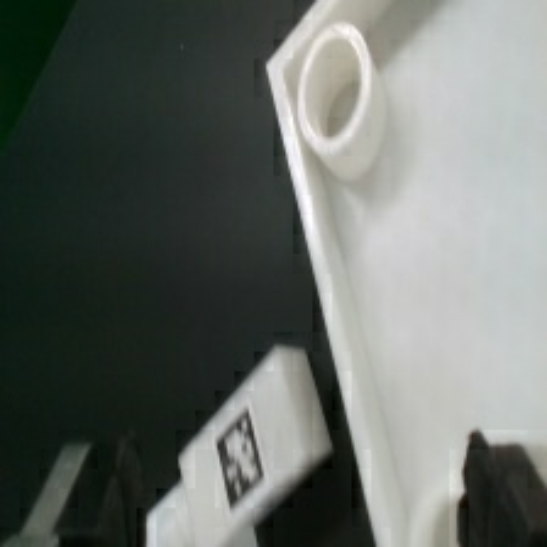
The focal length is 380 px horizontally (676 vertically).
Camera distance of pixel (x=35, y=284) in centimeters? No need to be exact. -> 32 centimeters
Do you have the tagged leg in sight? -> Yes
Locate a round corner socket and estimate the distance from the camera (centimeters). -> (x=338, y=98), 19 centimeters
